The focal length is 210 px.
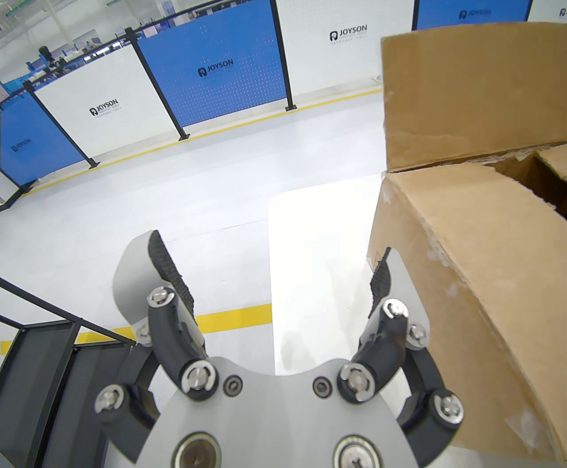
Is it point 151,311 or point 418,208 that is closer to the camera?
point 151,311

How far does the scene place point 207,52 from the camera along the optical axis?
85.88 inches

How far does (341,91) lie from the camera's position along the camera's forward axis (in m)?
2.59

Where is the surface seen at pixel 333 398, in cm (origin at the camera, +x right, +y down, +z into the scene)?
(1.6, 4.2, 5.5)

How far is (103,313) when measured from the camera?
1238mm

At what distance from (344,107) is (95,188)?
3050 millimetres

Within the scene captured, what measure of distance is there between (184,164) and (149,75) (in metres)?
1.13

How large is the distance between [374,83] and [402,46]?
10.373ft

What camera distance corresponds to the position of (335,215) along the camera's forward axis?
1.371 ft

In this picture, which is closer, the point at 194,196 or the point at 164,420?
the point at 164,420

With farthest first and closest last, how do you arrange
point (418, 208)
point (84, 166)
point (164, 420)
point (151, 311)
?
point (84, 166), point (418, 208), point (151, 311), point (164, 420)

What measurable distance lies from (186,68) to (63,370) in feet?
9.39

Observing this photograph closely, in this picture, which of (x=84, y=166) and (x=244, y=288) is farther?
(x=84, y=166)

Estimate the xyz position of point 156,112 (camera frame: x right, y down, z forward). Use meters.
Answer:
(-1.487, -1.584, 2.564)

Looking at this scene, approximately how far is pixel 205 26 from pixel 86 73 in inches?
57.66

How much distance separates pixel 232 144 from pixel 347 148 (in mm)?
1247

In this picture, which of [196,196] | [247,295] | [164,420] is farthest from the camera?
[196,196]

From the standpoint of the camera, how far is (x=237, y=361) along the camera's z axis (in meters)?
0.94

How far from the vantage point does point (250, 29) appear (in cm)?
207.1

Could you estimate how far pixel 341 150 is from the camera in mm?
1837

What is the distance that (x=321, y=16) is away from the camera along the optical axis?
6.681 ft

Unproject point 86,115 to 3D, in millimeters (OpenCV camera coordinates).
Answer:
(-2378, -1555, 2496)

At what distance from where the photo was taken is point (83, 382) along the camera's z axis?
0.91m
